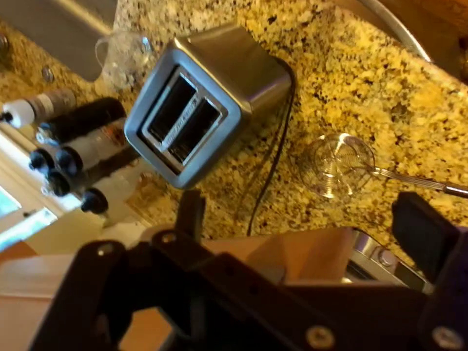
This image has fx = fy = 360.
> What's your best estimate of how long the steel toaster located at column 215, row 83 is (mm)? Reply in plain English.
At full length, the steel toaster located at column 215, row 83 measures close to 315 millimetres.
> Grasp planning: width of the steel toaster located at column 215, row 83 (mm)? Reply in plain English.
The steel toaster located at column 215, row 83 has a width of 181 millimetres.
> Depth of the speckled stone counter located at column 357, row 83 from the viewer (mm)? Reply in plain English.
The camera sees the speckled stone counter located at column 357, row 83 at a depth of 644 millimetres.
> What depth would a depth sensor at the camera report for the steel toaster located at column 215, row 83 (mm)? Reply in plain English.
The distance between the lens and the steel toaster located at column 215, row 83 is 556 millimetres.
